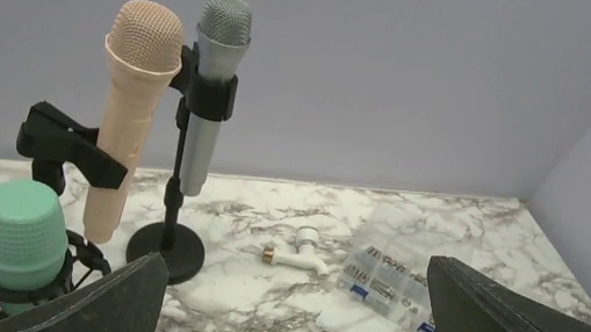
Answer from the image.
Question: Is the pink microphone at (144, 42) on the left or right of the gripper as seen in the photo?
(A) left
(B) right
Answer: (A) left

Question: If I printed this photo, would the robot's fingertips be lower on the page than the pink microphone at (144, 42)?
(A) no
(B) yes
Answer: (B) yes

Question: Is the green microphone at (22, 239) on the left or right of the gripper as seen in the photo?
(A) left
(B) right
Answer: (A) left

